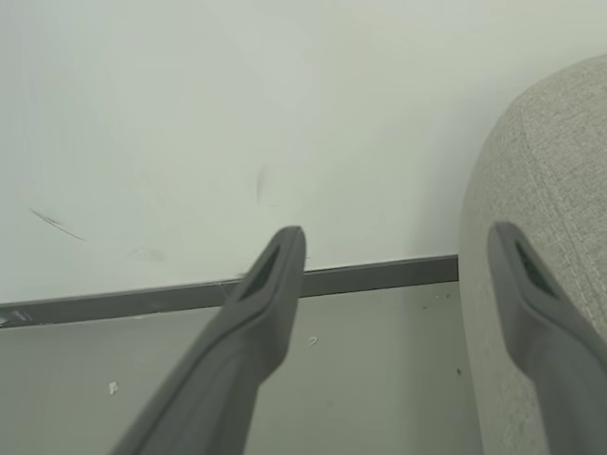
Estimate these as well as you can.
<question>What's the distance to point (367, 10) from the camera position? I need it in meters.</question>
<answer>0.356</answer>
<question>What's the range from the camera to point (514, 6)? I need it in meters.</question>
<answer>0.333</answer>
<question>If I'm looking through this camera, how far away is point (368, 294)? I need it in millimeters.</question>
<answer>589</answer>
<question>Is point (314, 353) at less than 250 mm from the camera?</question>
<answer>No.</answer>
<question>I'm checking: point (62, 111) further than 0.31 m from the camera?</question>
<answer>Yes.</answer>
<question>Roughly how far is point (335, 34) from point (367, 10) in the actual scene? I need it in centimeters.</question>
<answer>3.2</answer>
